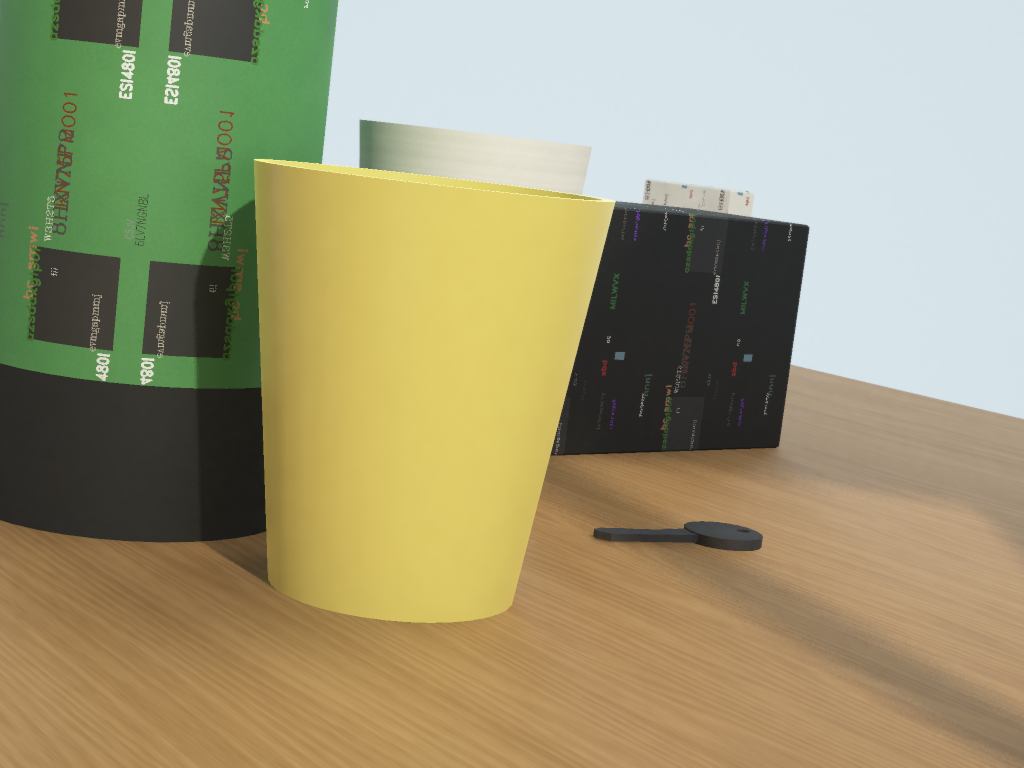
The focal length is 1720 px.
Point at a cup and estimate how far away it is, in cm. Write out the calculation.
Pixel: (412, 380)
Edges: (261, 381), (560, 414)
Size in pixels = sqrt((560 - 261)**2 + (414 - 381)**2) = 301 px
Real size ~ 7.0 cm
Depth = focal length * real size / size in pixels = 1720 * 7.0 / 301 = 40.0 cm
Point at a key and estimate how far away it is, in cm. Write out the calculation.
Pixel: (691, 534)
Edges: (622, 528), (762, 539)
Size in pixels = sqrt((762 - 622)**2 + (539 - 528)**2) = 140 px
Real size ~ 4.2 cm
Depth = focal length * real size / size in pixels = 1720 * 4.2 / 140 = 51.6 cm
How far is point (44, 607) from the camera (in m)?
0.370
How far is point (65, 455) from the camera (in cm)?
43.0
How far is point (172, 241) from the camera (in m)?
0.425
